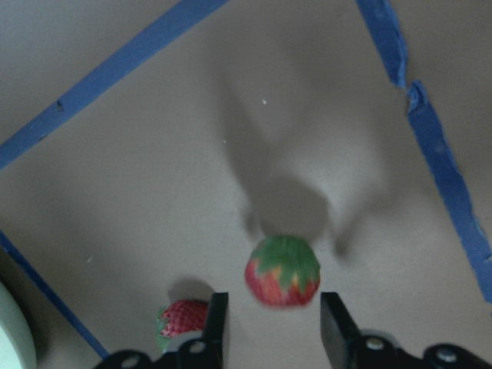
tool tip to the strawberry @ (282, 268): 3 cm
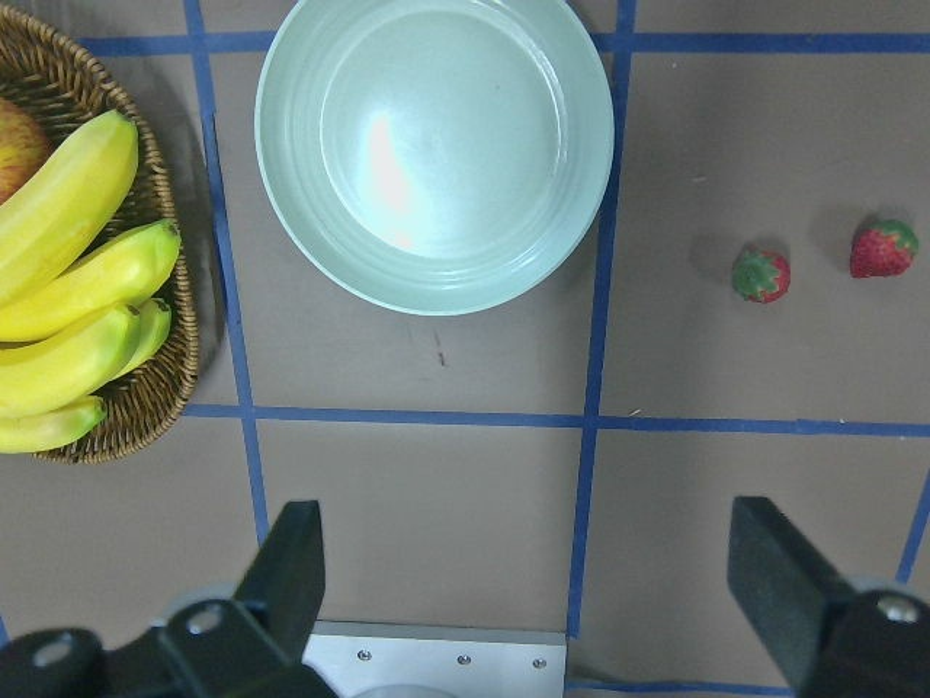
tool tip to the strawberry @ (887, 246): 33 cm
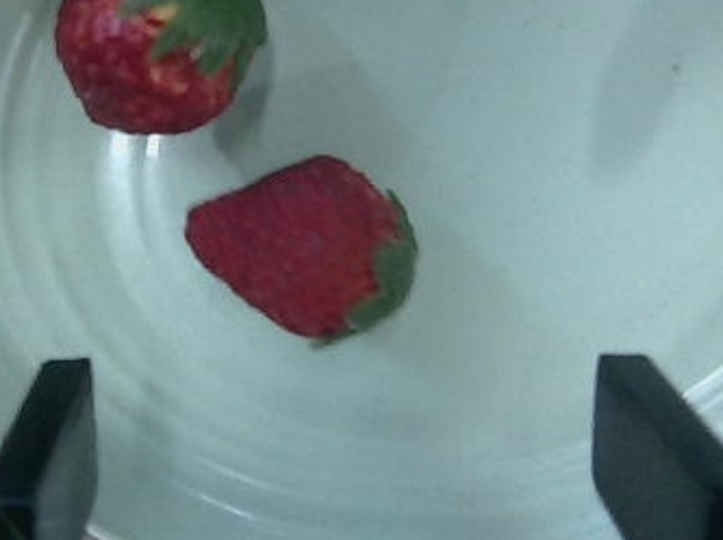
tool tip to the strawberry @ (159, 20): 6 cm
